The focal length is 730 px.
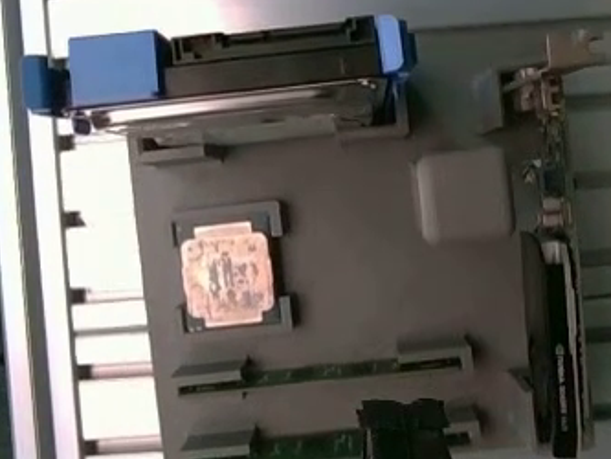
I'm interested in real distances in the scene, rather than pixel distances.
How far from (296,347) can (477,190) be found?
174 millimetres

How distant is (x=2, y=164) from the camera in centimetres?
38.7

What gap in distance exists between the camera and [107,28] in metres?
0.377

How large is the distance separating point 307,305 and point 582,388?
0.139m

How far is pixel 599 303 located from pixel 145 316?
0.233 meters

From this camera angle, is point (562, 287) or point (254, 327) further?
point (254, 327)

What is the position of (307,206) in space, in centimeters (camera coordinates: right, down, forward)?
(0.1, -1.2, 36.5)

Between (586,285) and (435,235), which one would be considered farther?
(586,285)

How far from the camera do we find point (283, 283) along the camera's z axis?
368mm

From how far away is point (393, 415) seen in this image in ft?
0.468

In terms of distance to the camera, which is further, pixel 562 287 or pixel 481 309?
pixel 481 309

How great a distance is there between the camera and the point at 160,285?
1.230ft

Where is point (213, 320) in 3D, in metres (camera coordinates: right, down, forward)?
(-0.044, 0.044, 0.360)

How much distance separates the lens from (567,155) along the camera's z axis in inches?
11.01

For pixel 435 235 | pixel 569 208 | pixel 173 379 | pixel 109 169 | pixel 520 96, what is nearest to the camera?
pixel 435 235

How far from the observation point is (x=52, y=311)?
39.0cm

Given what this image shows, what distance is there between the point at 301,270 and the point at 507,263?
10.3cm

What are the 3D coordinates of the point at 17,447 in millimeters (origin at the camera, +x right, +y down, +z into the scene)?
(-150, 113, 395)

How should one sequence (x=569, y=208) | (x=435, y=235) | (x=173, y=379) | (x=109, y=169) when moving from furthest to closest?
(x=109, y=169) > (x=173, y=379) > (x=569, y=208) > (x=435, y=235)

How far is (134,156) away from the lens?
1.226 ft

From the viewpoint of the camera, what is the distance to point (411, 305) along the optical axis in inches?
14.29

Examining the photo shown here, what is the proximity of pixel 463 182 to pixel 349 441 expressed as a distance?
0.622 feet

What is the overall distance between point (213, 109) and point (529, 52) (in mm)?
200
